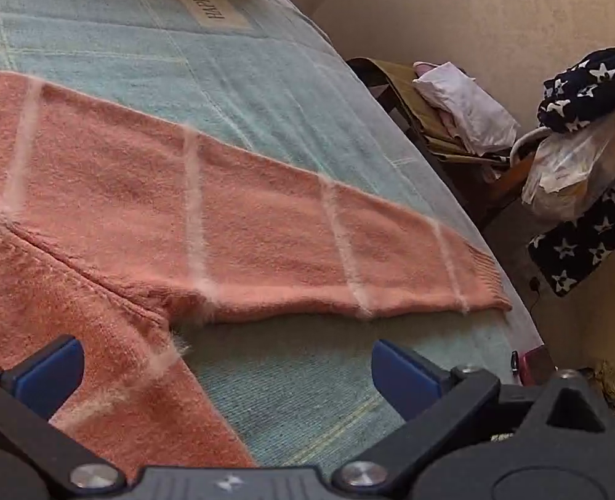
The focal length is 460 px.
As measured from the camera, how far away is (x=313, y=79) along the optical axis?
1.548ft

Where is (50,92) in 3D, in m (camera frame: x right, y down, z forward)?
(-0.147, -0.093, 0.225)

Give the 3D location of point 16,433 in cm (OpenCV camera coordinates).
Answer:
(-4.7, 3.1, 6.0)

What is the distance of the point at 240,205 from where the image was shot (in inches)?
11.07

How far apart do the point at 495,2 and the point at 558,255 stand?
2.697 ft

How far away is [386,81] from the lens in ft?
3.32

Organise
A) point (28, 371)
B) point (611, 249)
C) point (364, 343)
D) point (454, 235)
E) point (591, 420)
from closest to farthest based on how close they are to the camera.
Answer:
point (591, 420)
point (28, 371)
point (364, 343)
point (454, 235)
point (611, 249)

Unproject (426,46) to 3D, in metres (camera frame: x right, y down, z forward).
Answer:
(0.423, -0.672, 1.407)

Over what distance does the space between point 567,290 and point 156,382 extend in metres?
1.06

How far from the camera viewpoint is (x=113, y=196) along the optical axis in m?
0.22

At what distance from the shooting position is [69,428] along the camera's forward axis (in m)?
0.14

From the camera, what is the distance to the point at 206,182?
273mm

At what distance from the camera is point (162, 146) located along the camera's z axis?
0.866 feet

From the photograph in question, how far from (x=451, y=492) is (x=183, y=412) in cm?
14.4

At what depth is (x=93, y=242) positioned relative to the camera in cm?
19.4

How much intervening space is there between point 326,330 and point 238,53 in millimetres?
286

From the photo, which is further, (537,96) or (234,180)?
(537,96)

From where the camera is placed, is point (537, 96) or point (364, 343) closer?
point (364, 343)

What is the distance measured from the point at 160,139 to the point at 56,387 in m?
0.19

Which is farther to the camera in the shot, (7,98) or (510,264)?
(510,264)

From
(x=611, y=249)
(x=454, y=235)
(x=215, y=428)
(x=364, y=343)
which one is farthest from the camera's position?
(x=611, y=249)

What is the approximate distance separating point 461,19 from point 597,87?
71.7 centimetres

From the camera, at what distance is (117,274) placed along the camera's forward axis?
18.9cm
